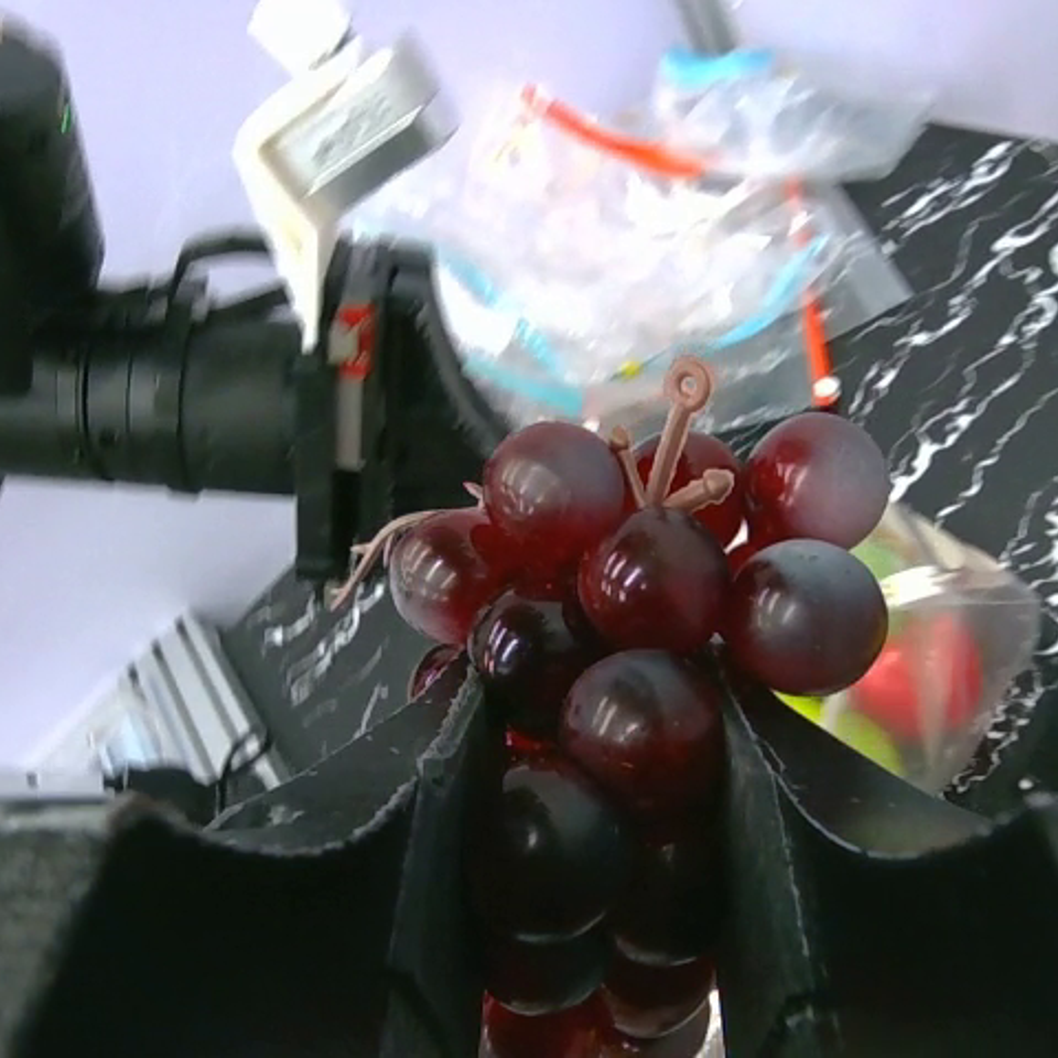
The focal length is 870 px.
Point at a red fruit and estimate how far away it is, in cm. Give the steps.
Position in the image: (935, 660)
Opposite edges: (888, 729), (971, 635)
Span in pixels = sqrt((971 - 888)**2 + (729 - 635)**2) = 125 px
True span ~ 5.9 cm
Distance = focal length * true span / span in pixels = 870 * 5.9 / 125 = 41.1 cm
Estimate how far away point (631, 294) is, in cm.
64.2
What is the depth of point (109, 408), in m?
0.235
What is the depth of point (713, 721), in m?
0.108
